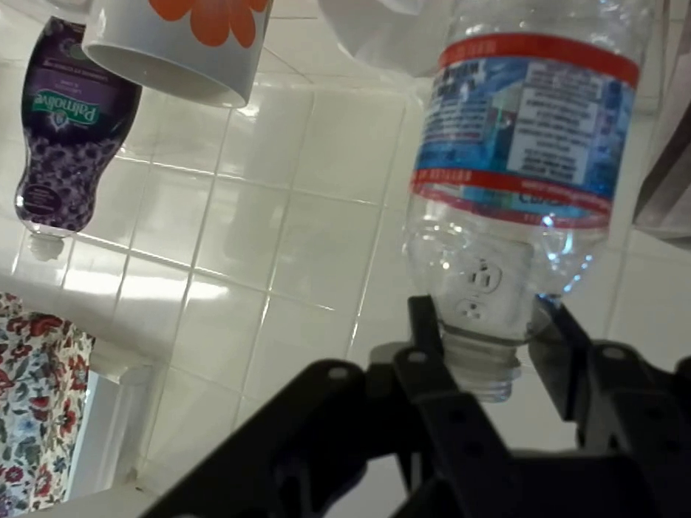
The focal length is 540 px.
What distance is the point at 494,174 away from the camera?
0.134 metres

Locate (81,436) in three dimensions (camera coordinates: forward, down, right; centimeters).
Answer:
(62.6, 19.7, -29.1)

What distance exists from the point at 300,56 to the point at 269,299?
24.1 cm

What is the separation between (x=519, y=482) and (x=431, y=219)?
8.4 centimetres

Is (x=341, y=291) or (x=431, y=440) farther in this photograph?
(x=341, y=291)

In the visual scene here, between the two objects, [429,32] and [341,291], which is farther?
[341,291]

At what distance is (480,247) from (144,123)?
25.90 inches

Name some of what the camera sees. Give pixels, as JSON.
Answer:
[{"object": "clear water bottle", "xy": [521, 139]}]

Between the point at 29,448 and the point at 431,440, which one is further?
the point at 29,448

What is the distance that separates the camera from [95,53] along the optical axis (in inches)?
11.44

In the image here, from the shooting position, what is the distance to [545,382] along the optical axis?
149 mm

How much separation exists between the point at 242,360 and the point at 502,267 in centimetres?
47.8

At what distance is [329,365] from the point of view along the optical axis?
120mm

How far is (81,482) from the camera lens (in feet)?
2.094

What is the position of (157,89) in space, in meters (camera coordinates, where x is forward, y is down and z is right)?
(0.332, -0.101, -0.111)

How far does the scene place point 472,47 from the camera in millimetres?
139

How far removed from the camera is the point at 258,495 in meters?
0.086

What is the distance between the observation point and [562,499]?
0.261ft
